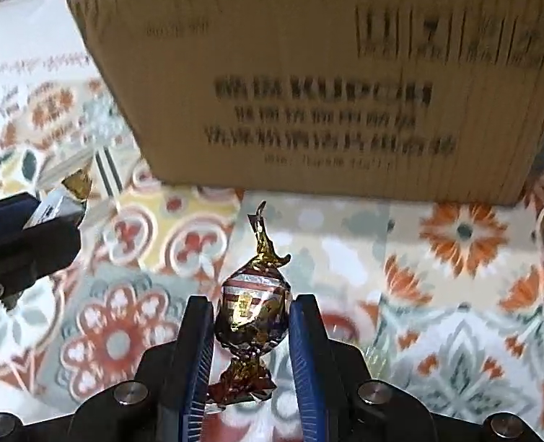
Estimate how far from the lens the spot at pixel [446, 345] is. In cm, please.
20.6 cm
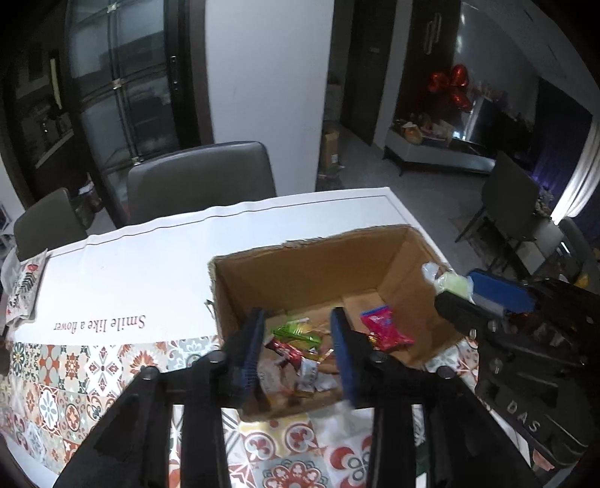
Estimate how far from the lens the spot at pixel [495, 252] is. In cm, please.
143.6 cm
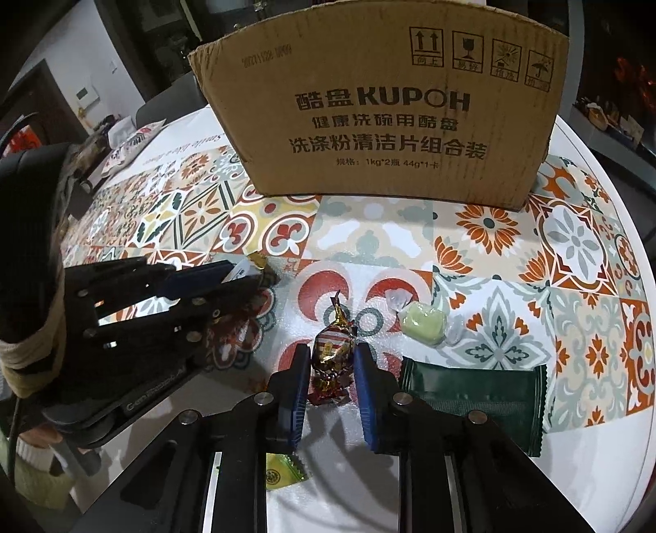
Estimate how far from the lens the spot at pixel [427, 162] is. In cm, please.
14.7 cm
